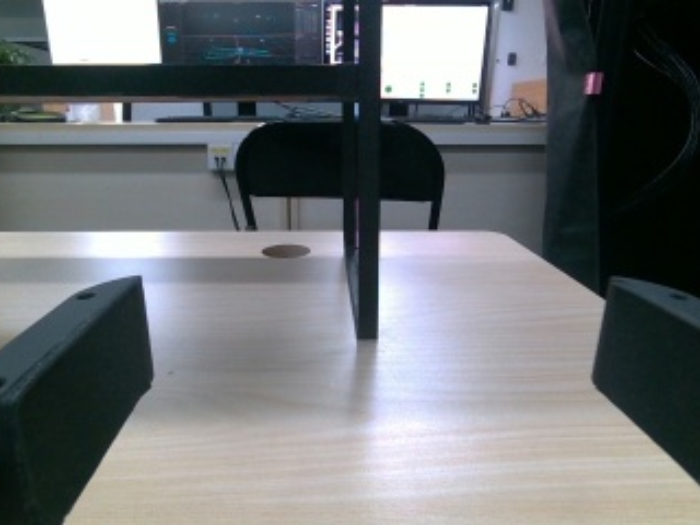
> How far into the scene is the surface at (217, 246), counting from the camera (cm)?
approximately 52.2 cm
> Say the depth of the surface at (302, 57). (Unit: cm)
approximately 178.9 cm
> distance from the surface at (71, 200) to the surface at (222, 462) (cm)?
approximately 160.6 cm
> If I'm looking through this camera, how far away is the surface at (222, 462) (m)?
approximately 0.195 m
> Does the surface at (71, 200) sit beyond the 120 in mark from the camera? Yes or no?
no
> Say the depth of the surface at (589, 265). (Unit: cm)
approximately 133.6 cm
